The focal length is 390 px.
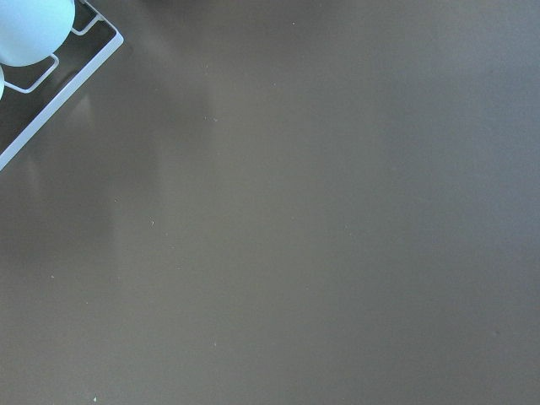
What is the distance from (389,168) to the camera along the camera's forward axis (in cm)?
35.9

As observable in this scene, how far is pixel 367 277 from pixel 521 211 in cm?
15.3

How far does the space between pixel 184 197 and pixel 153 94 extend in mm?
99

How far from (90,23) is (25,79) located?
7.6cm

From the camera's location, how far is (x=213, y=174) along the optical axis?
1.171 ft

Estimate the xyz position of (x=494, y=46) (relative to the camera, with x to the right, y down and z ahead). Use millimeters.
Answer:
(210, -148, 366)

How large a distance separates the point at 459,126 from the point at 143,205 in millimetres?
298

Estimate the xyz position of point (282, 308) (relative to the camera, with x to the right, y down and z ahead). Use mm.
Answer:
(11, 92, 350)

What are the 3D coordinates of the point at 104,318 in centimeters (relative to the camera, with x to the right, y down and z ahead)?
(-14.8, 10.1, 34.9)

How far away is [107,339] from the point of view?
347mm

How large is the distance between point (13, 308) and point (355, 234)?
31.4 cm

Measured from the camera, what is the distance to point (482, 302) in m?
0.351

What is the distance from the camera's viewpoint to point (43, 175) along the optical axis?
0.356m

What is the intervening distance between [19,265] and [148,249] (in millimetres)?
117

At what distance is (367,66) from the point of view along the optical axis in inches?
14.34

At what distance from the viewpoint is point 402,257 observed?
1.160ft

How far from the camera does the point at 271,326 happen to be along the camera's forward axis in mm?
349

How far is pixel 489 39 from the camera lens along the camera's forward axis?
1.203 ft
